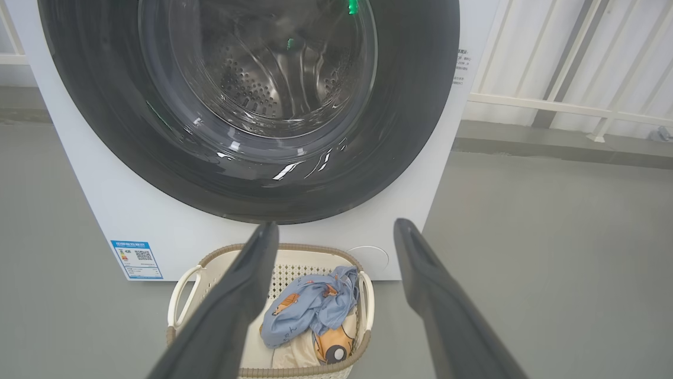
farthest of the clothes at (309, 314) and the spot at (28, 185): the spot at (28, 185)
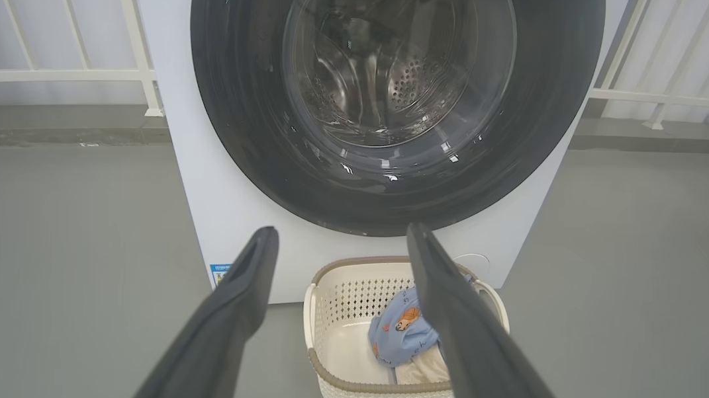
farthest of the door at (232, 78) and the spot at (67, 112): the spot at (67, 112)
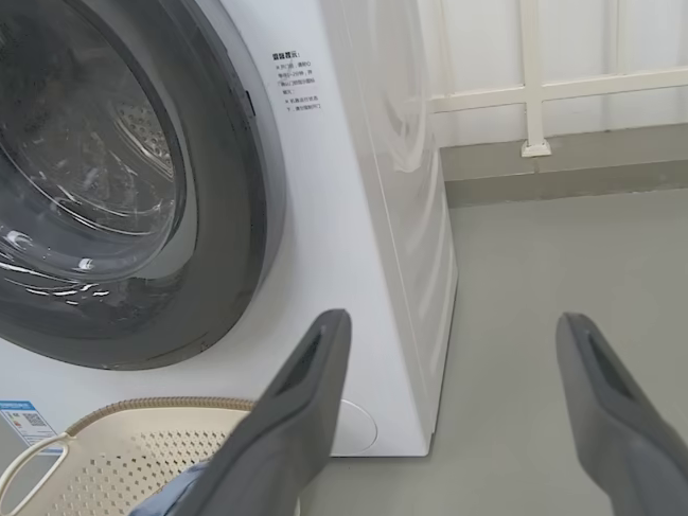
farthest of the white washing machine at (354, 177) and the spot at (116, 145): the spot at (116, 145)
